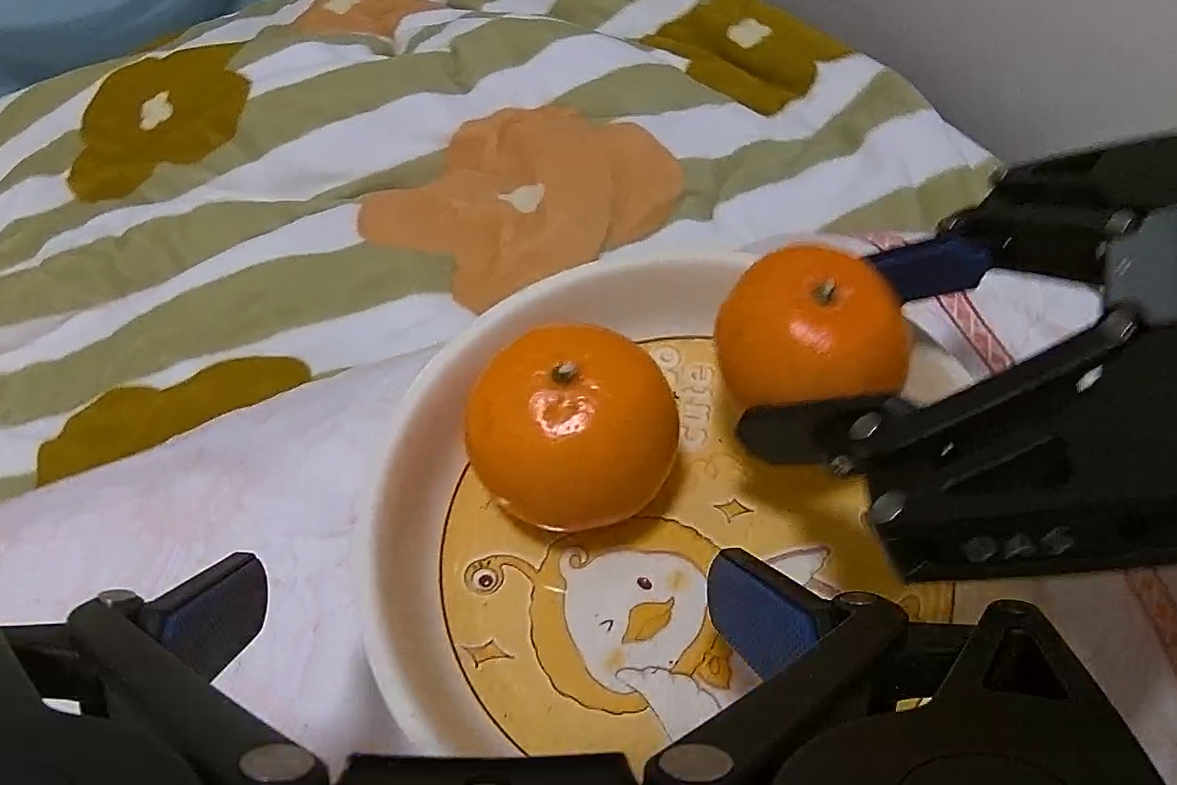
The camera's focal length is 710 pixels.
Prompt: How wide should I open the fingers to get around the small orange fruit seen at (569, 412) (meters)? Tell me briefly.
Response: The width across the small orange fruit seen at (569, 412) works out to 0.060 m.

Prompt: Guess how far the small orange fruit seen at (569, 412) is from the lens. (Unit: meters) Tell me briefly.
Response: The small orange fruit seen at (569, 412) sits 0.186 m from the camera.

